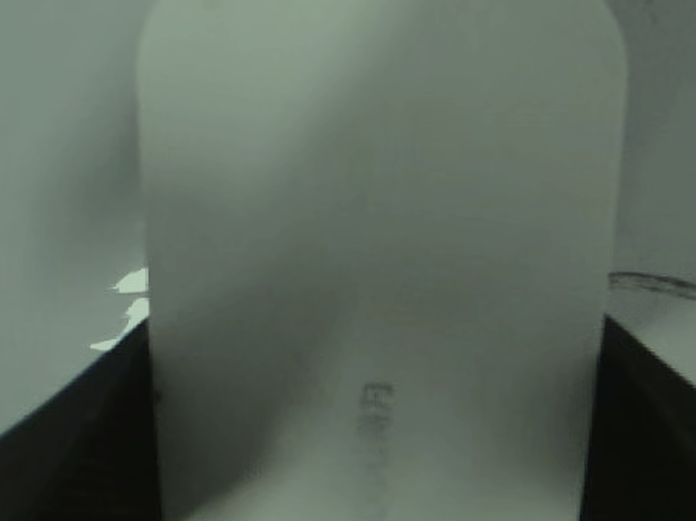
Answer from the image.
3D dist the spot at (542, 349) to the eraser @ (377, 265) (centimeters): 2.5
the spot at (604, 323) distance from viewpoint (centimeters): 10.7
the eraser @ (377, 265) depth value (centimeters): 9.7
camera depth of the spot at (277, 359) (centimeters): 10.1
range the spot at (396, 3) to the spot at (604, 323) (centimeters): 5.4
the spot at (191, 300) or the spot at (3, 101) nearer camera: spot at (191, 300)
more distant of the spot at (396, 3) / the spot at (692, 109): spot at (692, 109)
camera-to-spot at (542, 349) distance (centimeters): 9.9
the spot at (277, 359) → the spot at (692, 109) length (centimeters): 8.2
